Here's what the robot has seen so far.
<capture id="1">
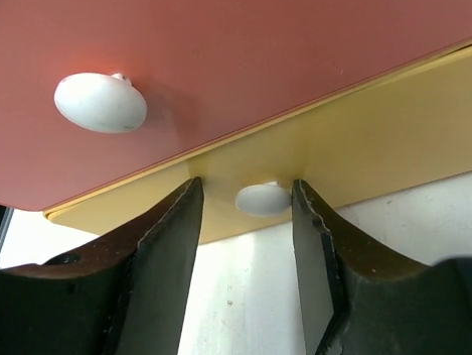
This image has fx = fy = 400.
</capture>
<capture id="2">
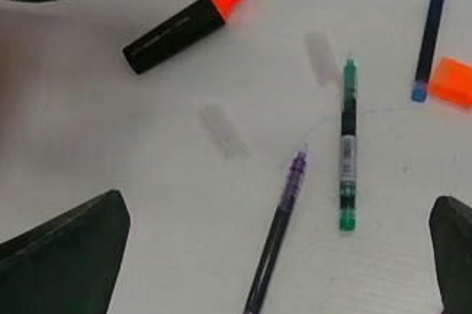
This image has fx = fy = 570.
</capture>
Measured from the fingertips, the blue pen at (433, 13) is 27.9 centimetres away.
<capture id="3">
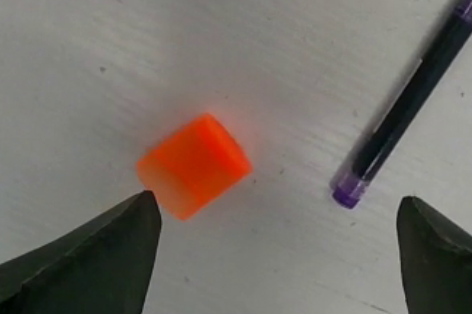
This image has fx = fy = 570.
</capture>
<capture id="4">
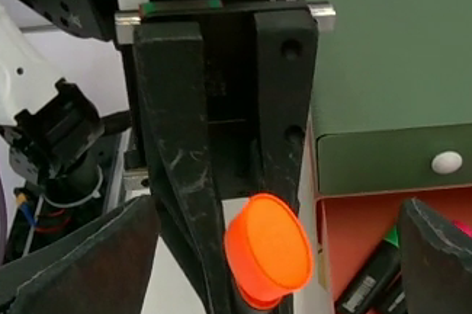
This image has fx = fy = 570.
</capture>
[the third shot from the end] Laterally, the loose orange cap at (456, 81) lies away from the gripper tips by 10.4 centimetres to the right.
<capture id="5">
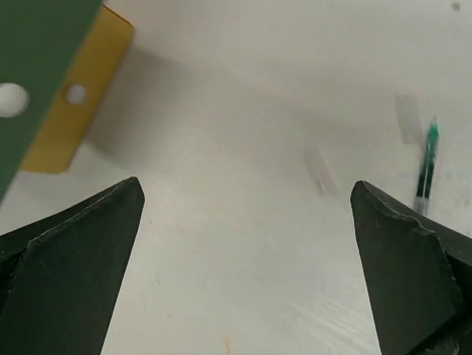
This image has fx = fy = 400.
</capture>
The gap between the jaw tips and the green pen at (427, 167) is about 20.1 centimetres.
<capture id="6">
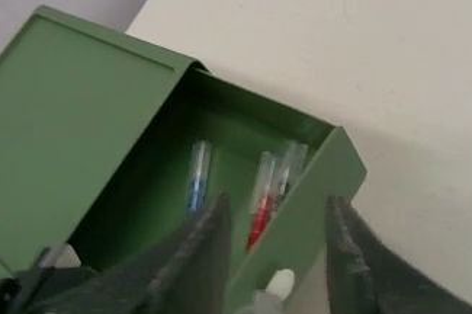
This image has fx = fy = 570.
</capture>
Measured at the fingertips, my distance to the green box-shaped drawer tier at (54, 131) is 30.1 centimetres.
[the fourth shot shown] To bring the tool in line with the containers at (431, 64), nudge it right.
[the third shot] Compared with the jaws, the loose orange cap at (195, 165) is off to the left.
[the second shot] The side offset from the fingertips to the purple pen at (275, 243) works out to 1.0 centimetres to the left.
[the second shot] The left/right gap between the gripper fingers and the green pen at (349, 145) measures 3.5 centimetres to the right.
